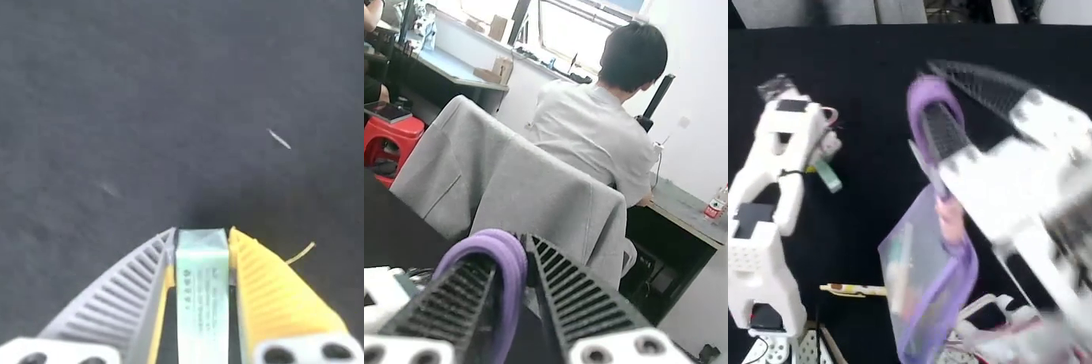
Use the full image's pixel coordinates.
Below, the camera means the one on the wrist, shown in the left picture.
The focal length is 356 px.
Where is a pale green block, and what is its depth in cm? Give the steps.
Location: (201, 301)
Endpoints: (177, 297), (229, 296)
Apparent size = √((229 - 177)² + (297 - 296)²) = 52 px
True size ≈ 1.8 cm
Depth = focal length × true size / apparent size = 356 × 1.8 / 52 = 12.3 cm
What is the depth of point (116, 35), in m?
0.14
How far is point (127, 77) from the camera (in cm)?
14.5
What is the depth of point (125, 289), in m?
0.10
